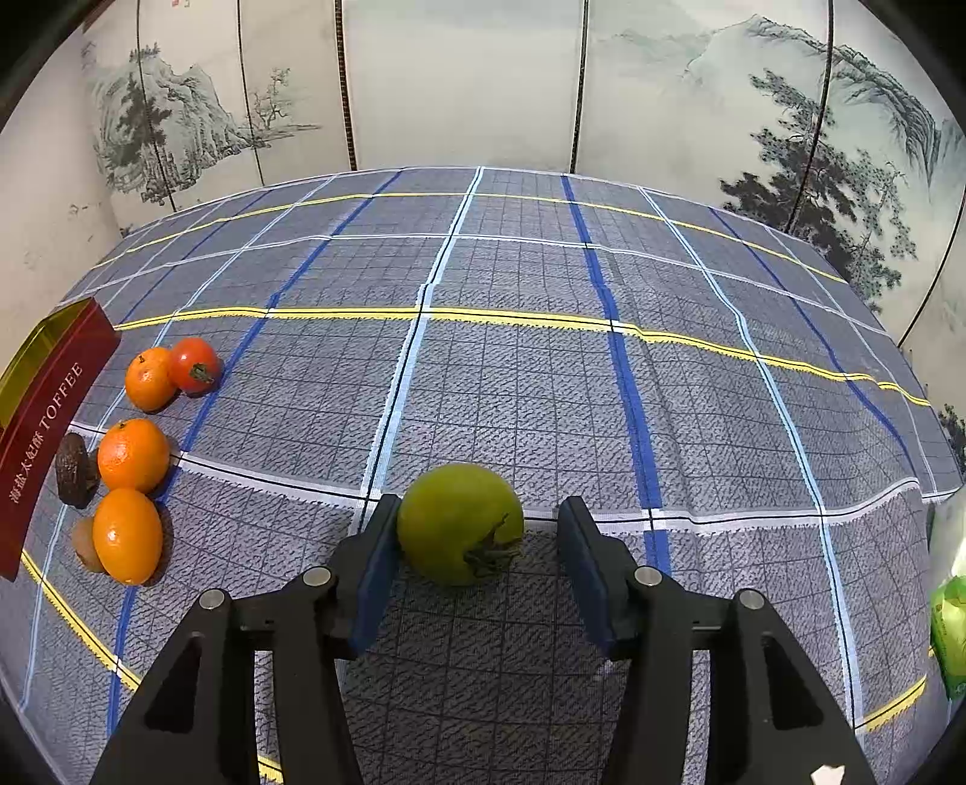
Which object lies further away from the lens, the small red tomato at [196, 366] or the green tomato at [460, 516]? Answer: The small red tomato is deeper.
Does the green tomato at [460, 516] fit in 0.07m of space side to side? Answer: yes
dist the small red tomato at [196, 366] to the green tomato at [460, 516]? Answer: Around 0.158m, point to point.
